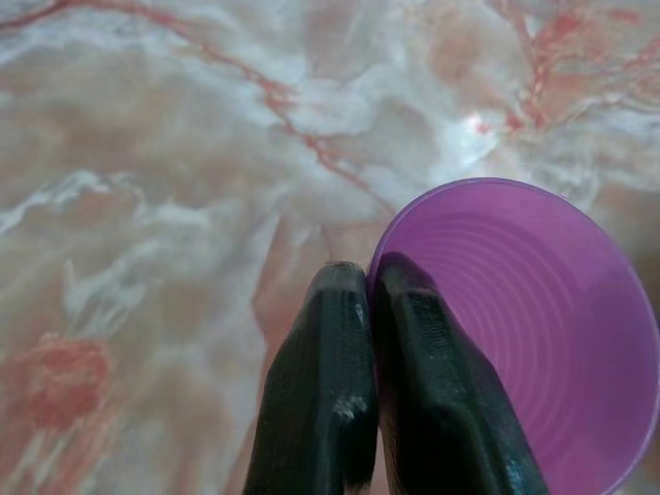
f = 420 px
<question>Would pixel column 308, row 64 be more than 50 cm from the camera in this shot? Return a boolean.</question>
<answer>false</answer>
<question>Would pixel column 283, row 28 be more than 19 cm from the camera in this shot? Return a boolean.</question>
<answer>true</answer>
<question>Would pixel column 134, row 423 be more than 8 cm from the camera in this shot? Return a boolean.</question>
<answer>true</answer>
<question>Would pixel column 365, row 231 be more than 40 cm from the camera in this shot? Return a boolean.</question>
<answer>false</answer>
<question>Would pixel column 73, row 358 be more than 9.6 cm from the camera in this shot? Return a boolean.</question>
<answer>true</answer>
